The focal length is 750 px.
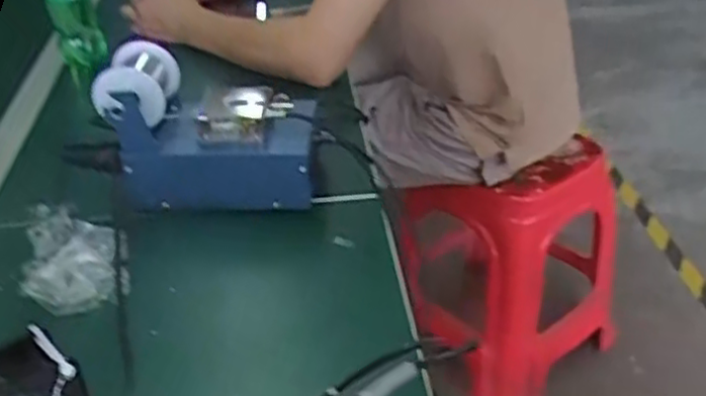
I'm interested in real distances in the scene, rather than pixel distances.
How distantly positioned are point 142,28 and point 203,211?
0.50 meters

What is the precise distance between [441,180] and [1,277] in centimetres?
79.1

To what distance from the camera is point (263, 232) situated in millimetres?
754

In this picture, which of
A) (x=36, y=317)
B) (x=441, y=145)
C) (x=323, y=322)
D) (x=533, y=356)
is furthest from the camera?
(x=533, y=356)

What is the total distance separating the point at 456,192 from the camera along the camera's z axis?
1317 mm

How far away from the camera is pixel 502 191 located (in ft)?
4.23

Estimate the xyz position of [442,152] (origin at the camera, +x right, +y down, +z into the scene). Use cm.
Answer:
(14.9, -7.7, 125.0)

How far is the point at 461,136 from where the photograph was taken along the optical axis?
121.4cm

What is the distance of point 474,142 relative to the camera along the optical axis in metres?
1.22

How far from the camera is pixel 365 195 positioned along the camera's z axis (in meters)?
0.74

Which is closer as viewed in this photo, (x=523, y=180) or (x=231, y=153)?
(x=231, y=153)

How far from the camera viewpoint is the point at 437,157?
1264 mm

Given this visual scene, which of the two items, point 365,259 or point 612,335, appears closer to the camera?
point 365,259

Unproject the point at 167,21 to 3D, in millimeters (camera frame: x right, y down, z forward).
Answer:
(-277, -264, 1122)

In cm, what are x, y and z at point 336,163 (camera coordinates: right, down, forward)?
(-1.7, -3.6, 76.6)

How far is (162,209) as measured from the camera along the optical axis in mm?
741

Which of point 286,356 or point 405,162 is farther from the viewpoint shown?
point 405,162

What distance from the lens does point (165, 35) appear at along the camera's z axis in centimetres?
113.9

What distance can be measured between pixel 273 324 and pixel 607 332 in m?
1.01

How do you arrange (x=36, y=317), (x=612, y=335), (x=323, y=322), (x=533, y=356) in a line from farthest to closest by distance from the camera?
(x=612, y=335)
(x=533, y=356)
(x=323, y=322)
(x=36, y=317)

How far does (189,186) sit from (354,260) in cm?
18.1

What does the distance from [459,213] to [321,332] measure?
592 millimetres

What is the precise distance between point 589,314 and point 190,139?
3.767 ft
